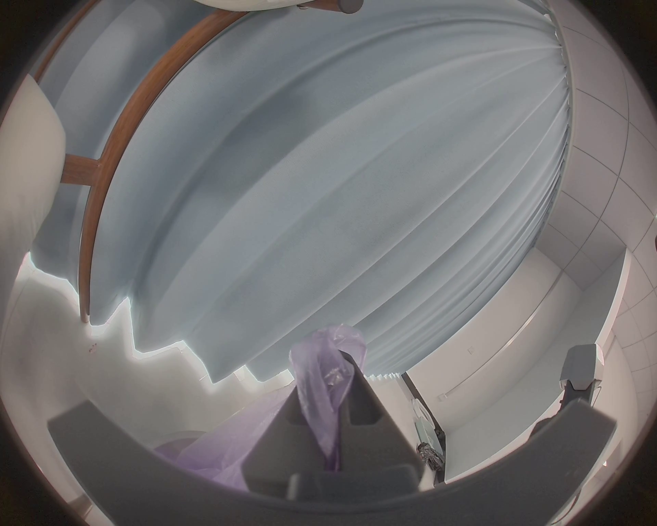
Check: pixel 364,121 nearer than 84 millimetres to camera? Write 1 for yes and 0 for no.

0

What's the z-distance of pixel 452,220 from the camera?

I'd say 390 millimetres.

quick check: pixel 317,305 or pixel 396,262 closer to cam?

Pixel 317,305 is closer to the camera.

